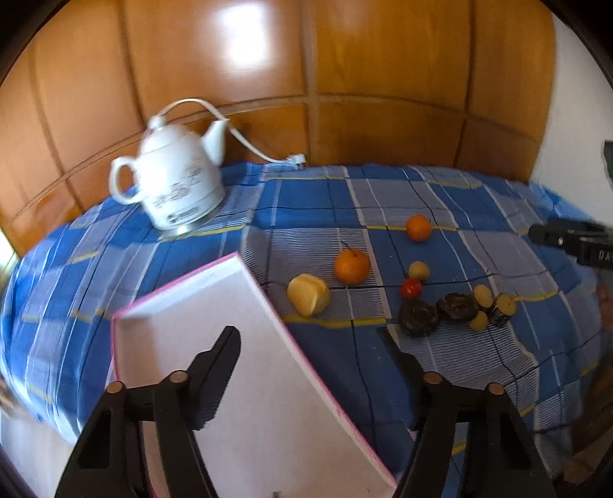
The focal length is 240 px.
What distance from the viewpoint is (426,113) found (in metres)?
0.398

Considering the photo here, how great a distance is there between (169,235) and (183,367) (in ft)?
0.804

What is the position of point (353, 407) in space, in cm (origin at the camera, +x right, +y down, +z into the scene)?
(4.1, 11.7, 17.0)

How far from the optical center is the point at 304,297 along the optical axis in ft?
0.777

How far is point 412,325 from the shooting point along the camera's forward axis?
21.0 centimetres

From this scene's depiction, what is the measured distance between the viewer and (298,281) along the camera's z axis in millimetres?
247

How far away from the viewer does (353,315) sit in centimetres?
24.4

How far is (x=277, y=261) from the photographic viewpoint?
0.948ft

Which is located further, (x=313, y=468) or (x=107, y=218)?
(x=107, y=218)

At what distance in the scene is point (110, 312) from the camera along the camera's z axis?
24.5 centimetres

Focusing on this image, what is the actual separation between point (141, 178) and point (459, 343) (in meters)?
0.493

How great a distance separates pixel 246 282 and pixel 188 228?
0.560ft

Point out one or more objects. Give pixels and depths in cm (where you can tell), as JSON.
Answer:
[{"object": "orange", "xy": [351, 265], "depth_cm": 25.4}, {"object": "small red fruit", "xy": [411, 287], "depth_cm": 24.1}, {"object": "shallow white tray", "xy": [215, 333]}]

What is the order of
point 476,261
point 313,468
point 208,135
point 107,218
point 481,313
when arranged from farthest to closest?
point 107,218
point 208,135
point 476,261
point 481,313
point 313,468

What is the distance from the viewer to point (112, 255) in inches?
12.78

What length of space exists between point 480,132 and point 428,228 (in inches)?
16.64

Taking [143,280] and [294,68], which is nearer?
[143,280]

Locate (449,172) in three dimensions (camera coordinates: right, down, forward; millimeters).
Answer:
(357, -232, 467)
